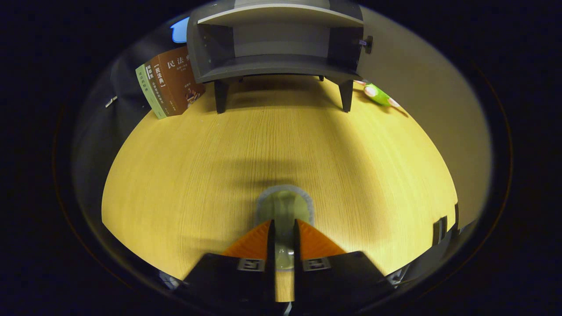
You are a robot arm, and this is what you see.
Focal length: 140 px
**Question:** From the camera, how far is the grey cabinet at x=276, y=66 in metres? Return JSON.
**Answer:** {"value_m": 0.232}

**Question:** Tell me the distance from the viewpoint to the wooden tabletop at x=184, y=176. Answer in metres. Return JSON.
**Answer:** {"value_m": 0.215}

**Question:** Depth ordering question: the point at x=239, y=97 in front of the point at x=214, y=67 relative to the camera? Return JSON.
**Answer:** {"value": false}

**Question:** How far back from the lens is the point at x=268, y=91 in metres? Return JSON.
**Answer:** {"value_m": 0.393}

